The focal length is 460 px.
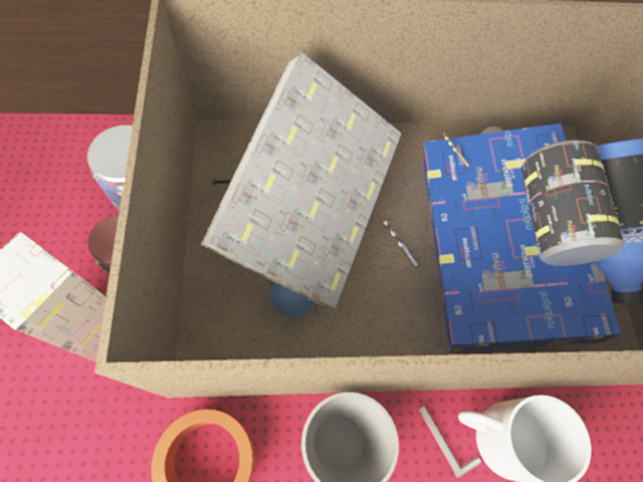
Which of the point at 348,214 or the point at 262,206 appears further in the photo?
the point at 348,214

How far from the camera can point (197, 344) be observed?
1.852 ft

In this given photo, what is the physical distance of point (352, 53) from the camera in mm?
583

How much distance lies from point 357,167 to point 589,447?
38.6 centimetres

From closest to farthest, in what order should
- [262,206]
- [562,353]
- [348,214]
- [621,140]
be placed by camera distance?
[562,353] → [262,206] → [348,214] → [621,140]

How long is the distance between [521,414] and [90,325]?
503 mm

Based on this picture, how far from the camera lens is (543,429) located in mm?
551

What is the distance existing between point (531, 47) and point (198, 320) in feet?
1.769

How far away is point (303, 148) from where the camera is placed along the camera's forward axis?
52.2cm

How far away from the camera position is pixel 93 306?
0.476 metres

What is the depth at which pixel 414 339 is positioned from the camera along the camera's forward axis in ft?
1.917

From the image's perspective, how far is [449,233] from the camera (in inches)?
23.04

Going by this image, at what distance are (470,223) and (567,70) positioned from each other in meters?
0.253

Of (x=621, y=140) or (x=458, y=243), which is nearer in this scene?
(x=458, y=243)

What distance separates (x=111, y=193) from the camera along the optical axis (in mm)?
544

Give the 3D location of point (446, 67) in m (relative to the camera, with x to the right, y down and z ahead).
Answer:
(0.164, -0.228, 0.611)

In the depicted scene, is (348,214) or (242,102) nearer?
(348,214)

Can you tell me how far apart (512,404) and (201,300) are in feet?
1.249

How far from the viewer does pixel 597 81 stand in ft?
2.116

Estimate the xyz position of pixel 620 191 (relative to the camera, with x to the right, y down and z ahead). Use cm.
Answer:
(30.8, -5.1, 47.8)

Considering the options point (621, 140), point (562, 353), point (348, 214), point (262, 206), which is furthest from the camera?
point (621, 140)

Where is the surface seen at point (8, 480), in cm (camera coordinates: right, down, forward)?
(-33.6, 25.7, 49.9)

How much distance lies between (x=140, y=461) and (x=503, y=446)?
1.283 feet
